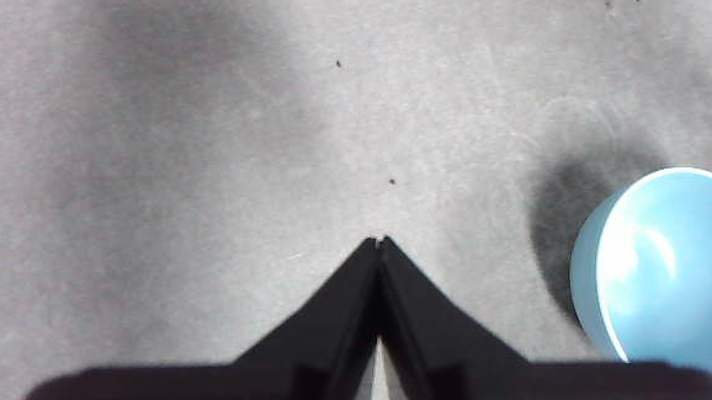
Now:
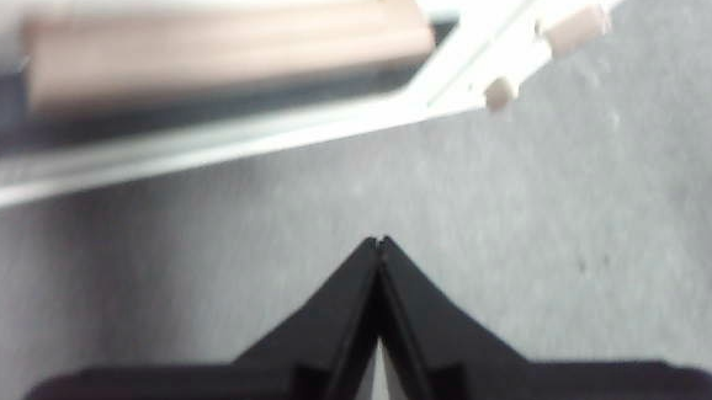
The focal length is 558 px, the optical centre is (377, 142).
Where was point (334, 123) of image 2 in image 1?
out of view
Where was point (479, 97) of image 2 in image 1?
out of view
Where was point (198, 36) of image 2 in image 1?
out of view
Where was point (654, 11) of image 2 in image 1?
out of view
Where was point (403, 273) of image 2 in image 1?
on the gripper
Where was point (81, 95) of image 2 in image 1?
out of view
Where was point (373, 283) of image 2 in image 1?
on the gripper
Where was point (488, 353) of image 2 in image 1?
on the gripper
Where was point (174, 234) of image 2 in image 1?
out of view
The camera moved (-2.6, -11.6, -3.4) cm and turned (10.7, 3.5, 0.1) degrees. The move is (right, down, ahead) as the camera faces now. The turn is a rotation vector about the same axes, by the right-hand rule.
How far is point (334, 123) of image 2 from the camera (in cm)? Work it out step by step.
Match in image 1: out of view, so can't triangulate
Depth ≈ 35.9 cm
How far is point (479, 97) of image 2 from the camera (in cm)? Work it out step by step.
Match in image 1: out of view, so can't triangulate
Depth ≈ 38.0 cm
